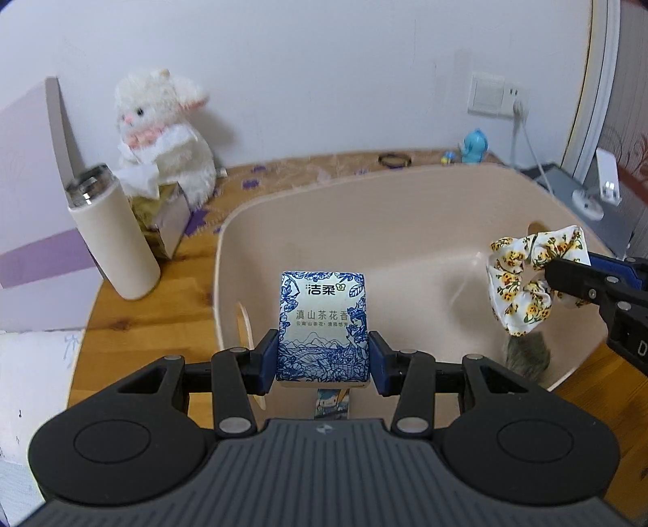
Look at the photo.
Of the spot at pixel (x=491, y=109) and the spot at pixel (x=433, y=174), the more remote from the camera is the spot at pixel (x=491, y=109).
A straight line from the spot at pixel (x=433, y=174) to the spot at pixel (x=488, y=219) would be 0.10 meters long.
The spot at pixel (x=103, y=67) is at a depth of 0.33 meters.
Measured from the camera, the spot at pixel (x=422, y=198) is 0.28 meters away.
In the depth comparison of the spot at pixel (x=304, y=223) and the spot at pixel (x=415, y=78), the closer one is the spot at pixel (x=304, y=223).
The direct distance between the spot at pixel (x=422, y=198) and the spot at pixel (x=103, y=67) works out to 0.55 meters.
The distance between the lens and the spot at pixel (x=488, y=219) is 0.30 meters.
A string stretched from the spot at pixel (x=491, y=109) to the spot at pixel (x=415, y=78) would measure 0.20 meters.
